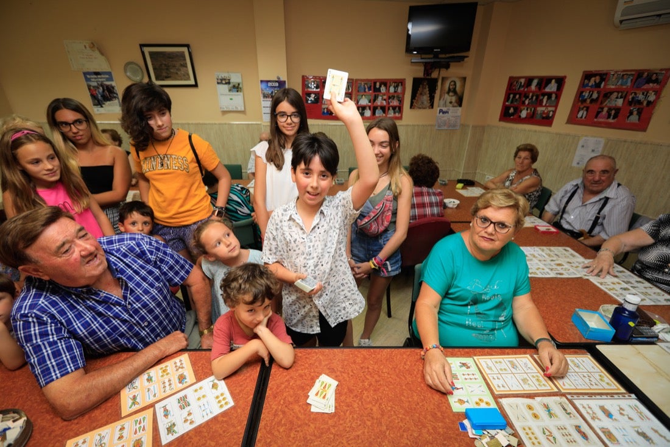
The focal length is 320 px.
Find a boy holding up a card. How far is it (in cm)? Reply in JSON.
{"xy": [321, 234], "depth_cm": 131.3}
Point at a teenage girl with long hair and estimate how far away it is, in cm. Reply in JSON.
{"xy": [391, 238], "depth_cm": 181.5}
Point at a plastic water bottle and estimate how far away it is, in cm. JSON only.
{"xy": [625, 318], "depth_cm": 127.6}
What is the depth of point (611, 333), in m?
1.275
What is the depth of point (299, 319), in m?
1.472
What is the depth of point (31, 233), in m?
0.994
